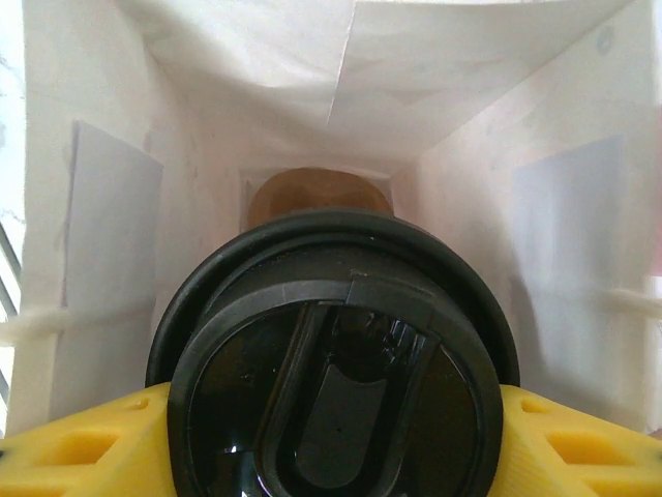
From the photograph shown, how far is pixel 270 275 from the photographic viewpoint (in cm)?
8.1

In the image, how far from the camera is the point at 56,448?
69mm

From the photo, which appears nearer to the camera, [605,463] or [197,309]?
[605,463]

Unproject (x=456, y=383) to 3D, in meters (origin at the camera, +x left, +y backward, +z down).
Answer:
(-0.024, -0.078, 0.025)

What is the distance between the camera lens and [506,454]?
0.079 m

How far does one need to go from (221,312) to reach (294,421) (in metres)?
0.025

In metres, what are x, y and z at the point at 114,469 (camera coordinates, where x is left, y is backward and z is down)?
(0.033, -0.062, 0.034)

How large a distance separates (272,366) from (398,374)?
0.024 meters

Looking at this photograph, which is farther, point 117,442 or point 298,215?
point 298,215

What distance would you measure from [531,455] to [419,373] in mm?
22

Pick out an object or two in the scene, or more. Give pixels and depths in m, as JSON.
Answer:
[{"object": "takeout coffee", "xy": [336, 383], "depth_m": 0.077}]

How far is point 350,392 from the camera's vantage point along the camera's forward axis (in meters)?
0.078

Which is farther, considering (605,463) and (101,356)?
(101,356)

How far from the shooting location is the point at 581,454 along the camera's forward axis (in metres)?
0.070

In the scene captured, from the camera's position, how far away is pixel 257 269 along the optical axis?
91mm

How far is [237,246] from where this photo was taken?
0.092 metres

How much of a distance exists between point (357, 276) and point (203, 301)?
0.132ft

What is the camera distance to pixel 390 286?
0.074m
